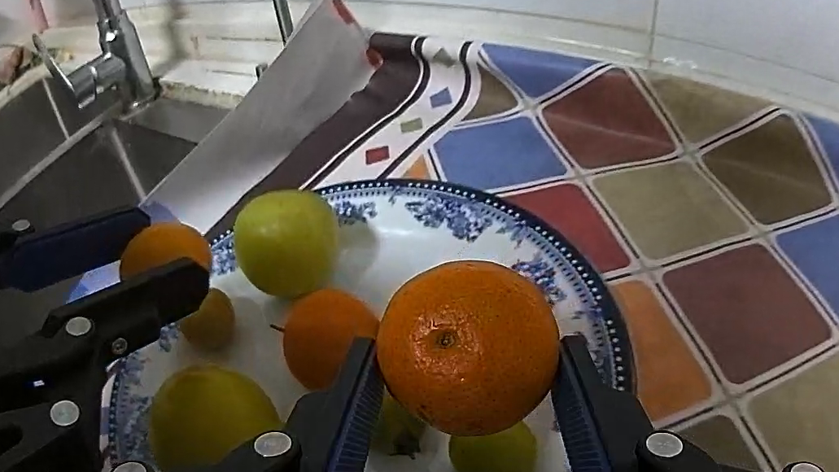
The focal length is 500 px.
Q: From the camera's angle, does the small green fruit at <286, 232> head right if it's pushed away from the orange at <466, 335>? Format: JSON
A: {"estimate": "no"}
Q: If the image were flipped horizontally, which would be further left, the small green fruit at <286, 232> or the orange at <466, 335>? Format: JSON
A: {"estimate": "the orange"}
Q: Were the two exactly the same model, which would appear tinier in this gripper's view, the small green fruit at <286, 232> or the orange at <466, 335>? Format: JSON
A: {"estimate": "the small green fruit"}
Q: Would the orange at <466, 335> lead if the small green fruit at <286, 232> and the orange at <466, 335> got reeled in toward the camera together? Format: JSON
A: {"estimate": "yes"}
